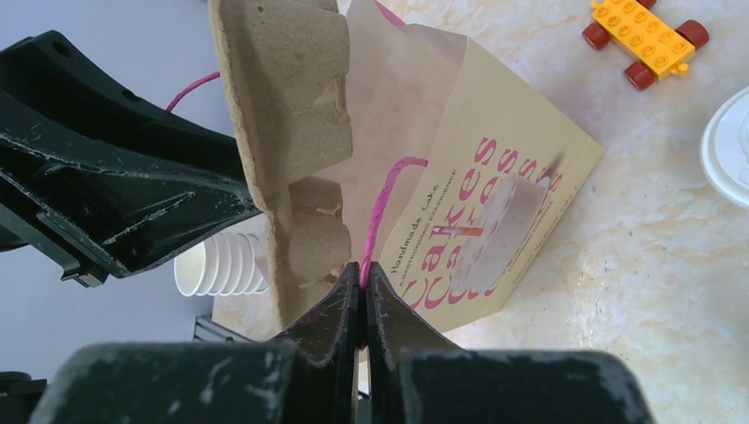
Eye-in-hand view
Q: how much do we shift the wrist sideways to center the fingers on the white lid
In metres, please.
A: right by 0.228 meters
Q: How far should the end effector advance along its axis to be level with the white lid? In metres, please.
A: 0.106 meters
